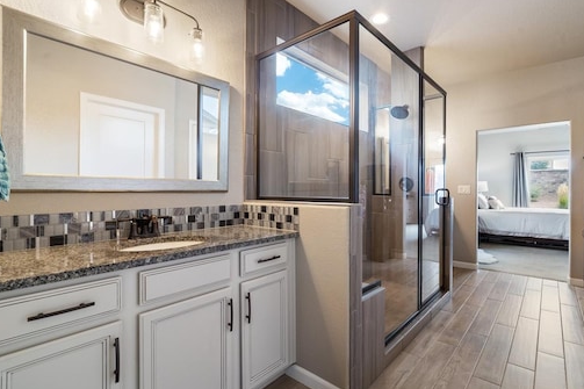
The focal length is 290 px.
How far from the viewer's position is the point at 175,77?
5.95 feet

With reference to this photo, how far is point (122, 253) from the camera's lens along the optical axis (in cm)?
127

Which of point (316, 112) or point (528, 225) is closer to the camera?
point (316, 112)

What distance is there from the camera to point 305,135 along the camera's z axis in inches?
97.4

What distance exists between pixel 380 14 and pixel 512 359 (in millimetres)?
2896

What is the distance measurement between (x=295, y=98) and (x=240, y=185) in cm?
90

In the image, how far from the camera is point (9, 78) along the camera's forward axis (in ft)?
4.38

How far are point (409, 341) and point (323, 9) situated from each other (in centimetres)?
283

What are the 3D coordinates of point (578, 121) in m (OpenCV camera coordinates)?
(3.42, -0.87, 3.10)

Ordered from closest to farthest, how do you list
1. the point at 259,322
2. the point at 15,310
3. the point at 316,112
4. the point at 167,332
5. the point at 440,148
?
the point at 15,310
the point at 167,332
the point at 259,322
the point at 316,112
the point at 440,148

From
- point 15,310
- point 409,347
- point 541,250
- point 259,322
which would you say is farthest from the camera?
point 541,250

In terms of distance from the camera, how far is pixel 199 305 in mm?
1346

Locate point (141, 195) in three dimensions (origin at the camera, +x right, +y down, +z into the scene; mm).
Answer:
(-813, 2, 1712)

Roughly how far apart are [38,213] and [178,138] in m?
0.74

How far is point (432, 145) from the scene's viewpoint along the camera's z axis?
301 centimetres

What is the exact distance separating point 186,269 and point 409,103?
7.99 ft

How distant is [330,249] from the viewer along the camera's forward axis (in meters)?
1.59

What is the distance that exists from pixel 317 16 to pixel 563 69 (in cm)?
312

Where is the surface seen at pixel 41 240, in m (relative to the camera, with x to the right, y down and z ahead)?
(-1.07, 0.20, 1.41)

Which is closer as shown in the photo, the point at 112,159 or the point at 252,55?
the point at 112,159

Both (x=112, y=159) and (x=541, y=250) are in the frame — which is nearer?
(x=112, y=159)

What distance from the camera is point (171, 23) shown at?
1803 mm

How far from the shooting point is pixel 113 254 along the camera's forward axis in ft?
4.08
